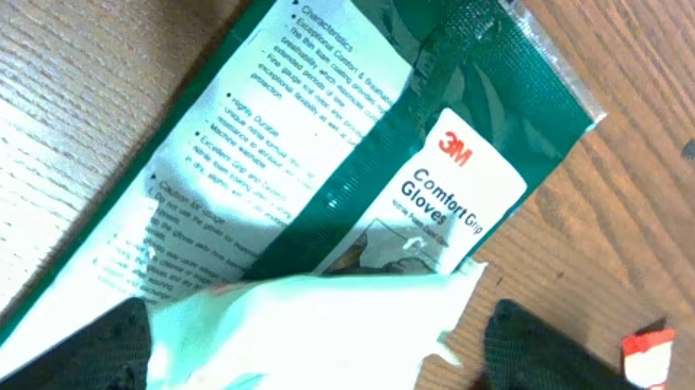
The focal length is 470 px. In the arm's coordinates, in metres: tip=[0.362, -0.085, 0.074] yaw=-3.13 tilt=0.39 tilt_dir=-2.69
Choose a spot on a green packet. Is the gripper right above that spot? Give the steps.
Green packet: at (383, 109)
Where the gripper would land: (238, 201)
Offset right in the image ≈ 0.050 m
Offset up in the image ≈ 0.028 m
Image right, in the arm's axes = (cos(yaw), sin(yaw)) = (cos(-3.13), sin(-3.13)) = (-1.000, -0.012)
Image up, in the arm's axes = (-sin(yaw), cos(yaw)) = (0.012, -1.000)
Move = offset right × image right + offset up × image up = 0.050 × (-1.000, -0.012) + 0.028 × (0.012, -1.000) = (-0.050, -0.029) m
New position = tip + move = (0.362, -0.085) + (-0.050, -0.029) = (0.312, -0.114) m
Length of the move = √((-0.050)² + (-0.029)²) = 0.058 m
Lined up (within 0.02 m)? 0.058 ≥ 0.02, so no
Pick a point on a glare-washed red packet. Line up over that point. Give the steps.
Glare-washed red packet: at (647, 347)
Where the gripper would land: (238, 201)
Offset right in the image ≈ 0.239 m
Offset up in the image ≈ -0.125 m
Image right, in the arm's axes = (cos(yaw), sin(yaw)) = (cos(-3.13), sin(-3.13)) = (-1.000, -0.012)
Image up, in the arm's axes = (-sin(yaw), cos(yaw)) = (0.012, -1.000)
Move = offset right × image right + offset up × image up = 0.239 × (-1.000, -0.012) + (-0.125) × (0.012, -1.000) = (-0.240, 0.122) m
New position = tip + move = (0.362, -0.085) + (-0.240, 0.122) = (0.122, 0.037) m
Length of the move = √((-0.240)² + 0.122²) = 0.269 m
Lined up before moving (within 0.02 m)? 0.269 ≥ 0.02, so no
